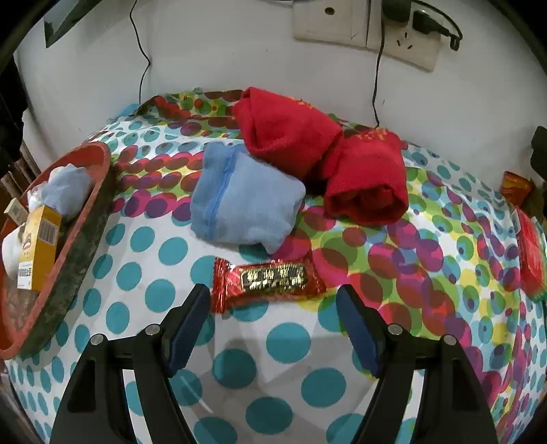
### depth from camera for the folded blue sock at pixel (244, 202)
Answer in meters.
0.118 meters

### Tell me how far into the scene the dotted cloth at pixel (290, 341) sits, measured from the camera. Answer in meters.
0.106 meters

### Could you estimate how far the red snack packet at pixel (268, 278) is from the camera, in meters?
0.113 meters

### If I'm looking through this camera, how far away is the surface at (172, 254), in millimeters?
140 millimeters

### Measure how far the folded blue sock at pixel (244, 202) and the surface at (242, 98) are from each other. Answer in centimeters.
7.5 centimeters

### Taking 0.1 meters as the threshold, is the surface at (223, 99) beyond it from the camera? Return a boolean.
true

